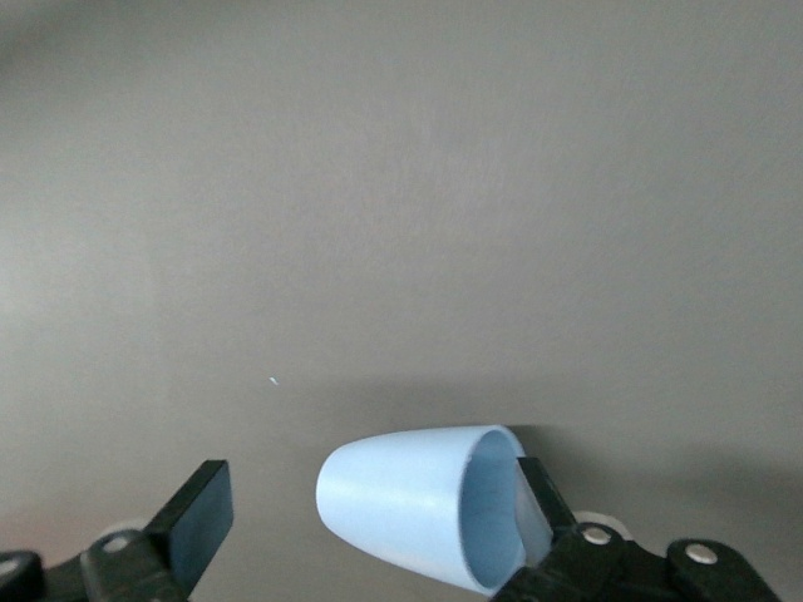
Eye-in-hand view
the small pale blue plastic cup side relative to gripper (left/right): right
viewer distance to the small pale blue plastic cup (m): 0.23
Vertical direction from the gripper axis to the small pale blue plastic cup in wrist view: down
